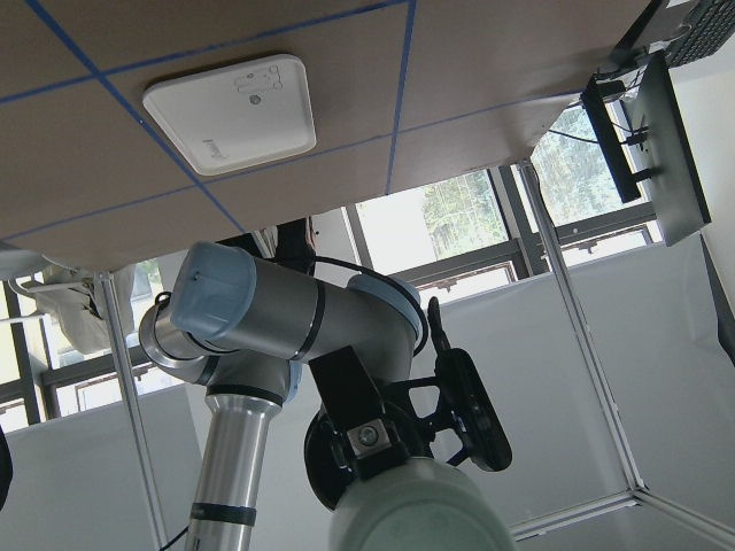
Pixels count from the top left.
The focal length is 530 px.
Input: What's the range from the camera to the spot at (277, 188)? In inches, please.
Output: about 46.1 inches
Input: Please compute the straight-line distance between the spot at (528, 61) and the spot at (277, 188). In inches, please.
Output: about 22.4 inches
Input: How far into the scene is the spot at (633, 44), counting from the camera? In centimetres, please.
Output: about 104.6 centimetres
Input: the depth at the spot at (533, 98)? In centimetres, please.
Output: about 106.3 centimetres
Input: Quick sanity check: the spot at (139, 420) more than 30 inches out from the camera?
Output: yep
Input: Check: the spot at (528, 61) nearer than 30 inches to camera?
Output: nope
